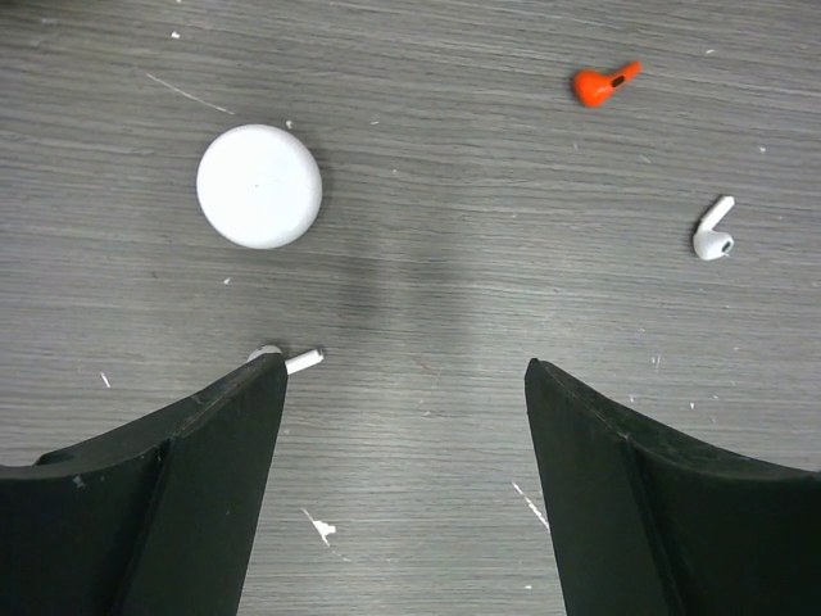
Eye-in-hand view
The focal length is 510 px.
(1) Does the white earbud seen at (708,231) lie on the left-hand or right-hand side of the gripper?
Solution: Right.
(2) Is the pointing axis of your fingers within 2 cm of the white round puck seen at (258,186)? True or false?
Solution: False.
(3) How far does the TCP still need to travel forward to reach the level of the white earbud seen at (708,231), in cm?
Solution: 9.8 cm.
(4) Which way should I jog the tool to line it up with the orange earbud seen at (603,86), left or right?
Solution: Right.
